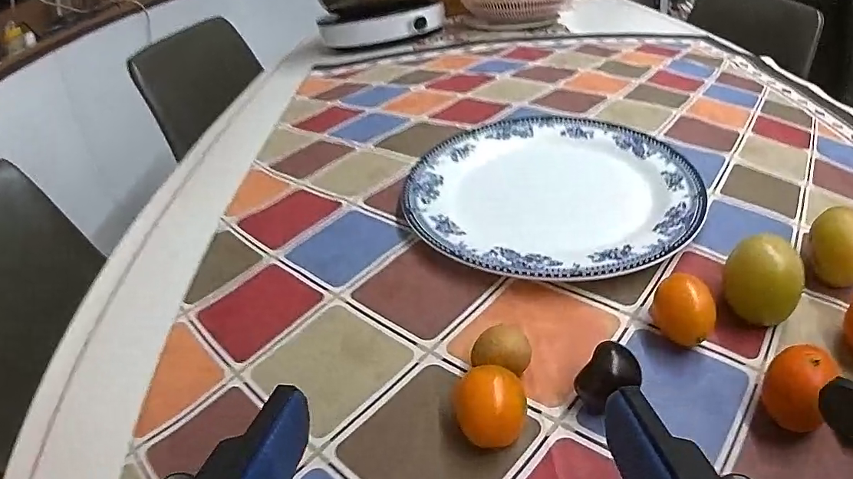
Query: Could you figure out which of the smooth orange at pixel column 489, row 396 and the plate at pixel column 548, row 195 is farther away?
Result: plate
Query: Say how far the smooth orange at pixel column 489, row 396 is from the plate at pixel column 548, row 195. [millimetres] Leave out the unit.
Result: 190
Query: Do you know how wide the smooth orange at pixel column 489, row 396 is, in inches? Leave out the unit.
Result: 1.2
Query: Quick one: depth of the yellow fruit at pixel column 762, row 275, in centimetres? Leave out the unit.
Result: 20.2
